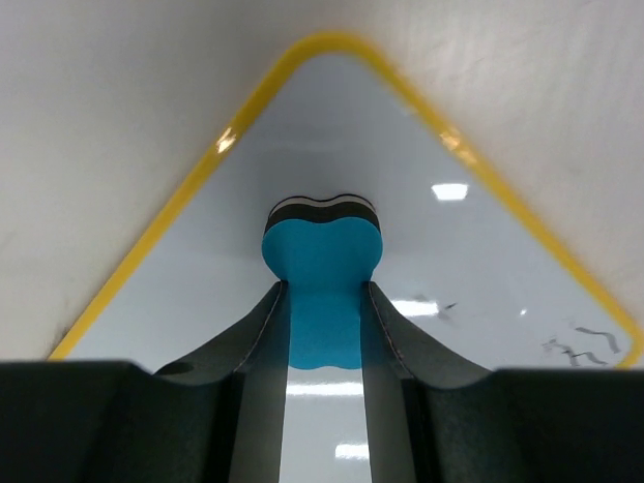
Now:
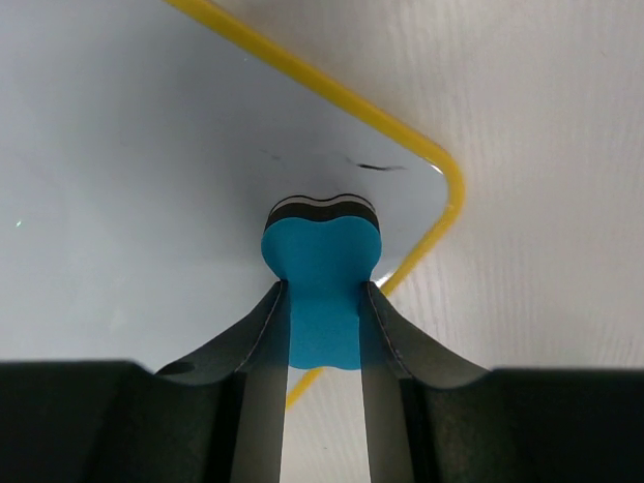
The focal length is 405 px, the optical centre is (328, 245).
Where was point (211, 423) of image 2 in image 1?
on the gripper
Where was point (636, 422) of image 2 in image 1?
on the gripper
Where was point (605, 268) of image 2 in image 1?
out of view
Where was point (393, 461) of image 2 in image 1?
on the gripper
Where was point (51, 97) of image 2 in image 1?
hidden
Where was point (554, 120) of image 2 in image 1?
out of view
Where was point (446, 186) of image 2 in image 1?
hidden
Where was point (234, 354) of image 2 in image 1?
on the gripper
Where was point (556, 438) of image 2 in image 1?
on the gripper
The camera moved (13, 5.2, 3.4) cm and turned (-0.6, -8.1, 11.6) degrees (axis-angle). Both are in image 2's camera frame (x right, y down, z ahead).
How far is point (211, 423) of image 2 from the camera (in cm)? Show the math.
Same point in image 1: it moves with the camera, so can't triangulate
Estimated depth ≈ 5.3 cm
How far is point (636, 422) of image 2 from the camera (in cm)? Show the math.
Same point in image 1: it moves with the camera, so can't triangulate
Estimated depth ≈ 3.2 cm
